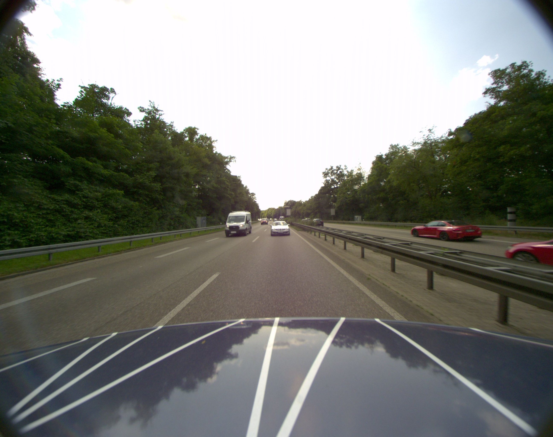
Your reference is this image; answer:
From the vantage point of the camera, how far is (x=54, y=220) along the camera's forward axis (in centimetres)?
1000

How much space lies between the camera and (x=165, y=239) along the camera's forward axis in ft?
51.4

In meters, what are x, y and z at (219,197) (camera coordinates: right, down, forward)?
(-11.50, -4.59, 38.46)

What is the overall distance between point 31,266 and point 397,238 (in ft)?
70.8

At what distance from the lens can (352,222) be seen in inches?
1726

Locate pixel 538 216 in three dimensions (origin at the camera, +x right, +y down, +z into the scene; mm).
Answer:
(21649, -373, 16094)

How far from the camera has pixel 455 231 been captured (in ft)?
40.6

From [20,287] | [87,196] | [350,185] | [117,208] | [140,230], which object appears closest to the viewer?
[20,287]

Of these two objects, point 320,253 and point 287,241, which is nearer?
point 320,253

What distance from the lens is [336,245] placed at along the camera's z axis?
1182cm

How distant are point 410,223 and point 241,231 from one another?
25.3 meters

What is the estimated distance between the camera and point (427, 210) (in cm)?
2519

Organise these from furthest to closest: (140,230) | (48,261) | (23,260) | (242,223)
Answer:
(242,223) > (140,230) > (48,261) > (23,260)

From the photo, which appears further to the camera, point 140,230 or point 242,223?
point 242,223

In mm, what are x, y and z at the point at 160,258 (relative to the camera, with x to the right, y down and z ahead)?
(-5560, 1783, 9222)

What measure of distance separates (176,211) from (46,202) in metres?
10.7

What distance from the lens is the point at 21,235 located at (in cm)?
863

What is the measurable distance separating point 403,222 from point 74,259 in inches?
1432

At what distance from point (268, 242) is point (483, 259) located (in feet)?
36.0

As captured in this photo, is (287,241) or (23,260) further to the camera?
(287,241)

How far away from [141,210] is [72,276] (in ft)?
37.1

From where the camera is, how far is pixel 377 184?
34482 millimetres

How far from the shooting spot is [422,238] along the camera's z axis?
15806 millimetres
